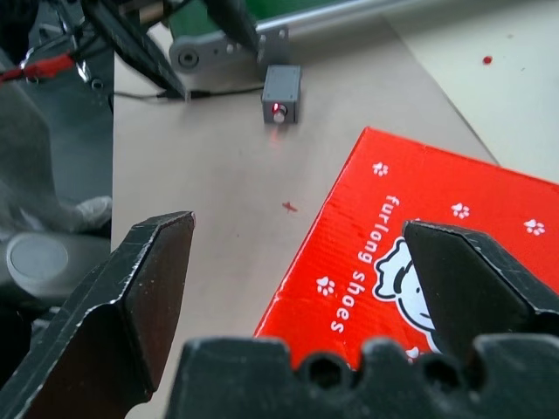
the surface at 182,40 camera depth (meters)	0.357
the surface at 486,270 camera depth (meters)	0.069
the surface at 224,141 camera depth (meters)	0.374
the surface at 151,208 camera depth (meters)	0.332
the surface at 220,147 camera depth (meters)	0.369
